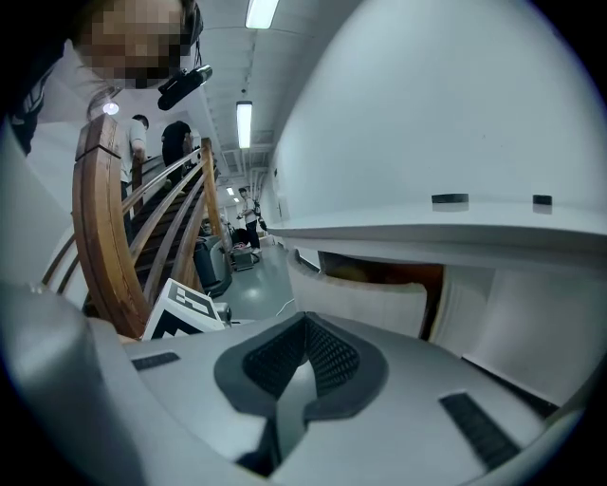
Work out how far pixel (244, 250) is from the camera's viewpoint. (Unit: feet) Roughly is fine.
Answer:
In this image, the depth of pixel (244, 250) is roughly 8 feet.
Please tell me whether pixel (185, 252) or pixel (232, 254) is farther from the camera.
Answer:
Given pixel (185, 252) and pixel (232, 254), the farther one from the lens is pixel (232, 254).
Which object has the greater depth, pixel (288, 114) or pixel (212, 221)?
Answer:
Of pixel (288, 114) and pixel (212, 221), the more remote from the camera is pixel (212, 221).
